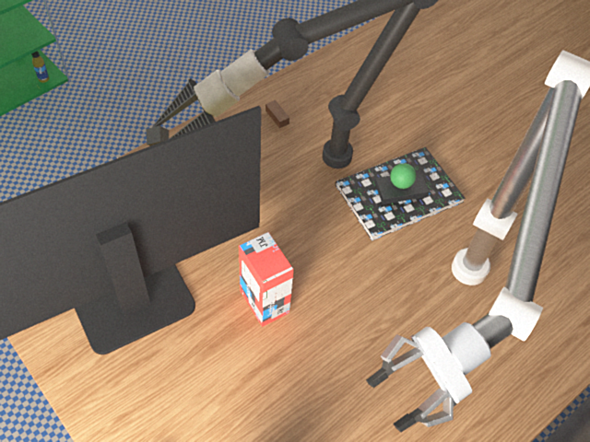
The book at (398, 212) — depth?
~5.1 ft

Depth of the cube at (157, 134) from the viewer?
~4.5 ft

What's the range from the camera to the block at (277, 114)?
~5.5 ft

